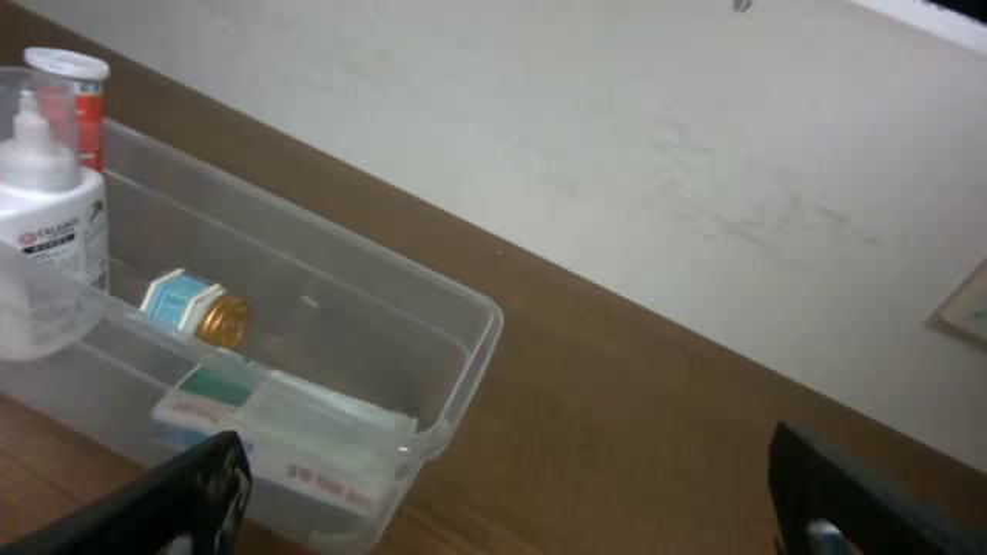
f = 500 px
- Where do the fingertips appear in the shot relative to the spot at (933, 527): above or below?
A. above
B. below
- A.
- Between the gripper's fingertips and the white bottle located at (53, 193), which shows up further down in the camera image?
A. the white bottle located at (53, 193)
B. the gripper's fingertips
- B.
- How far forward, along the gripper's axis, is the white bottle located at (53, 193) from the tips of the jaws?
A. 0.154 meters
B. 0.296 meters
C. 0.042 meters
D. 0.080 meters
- A.
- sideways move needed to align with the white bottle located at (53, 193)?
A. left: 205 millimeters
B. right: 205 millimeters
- A.
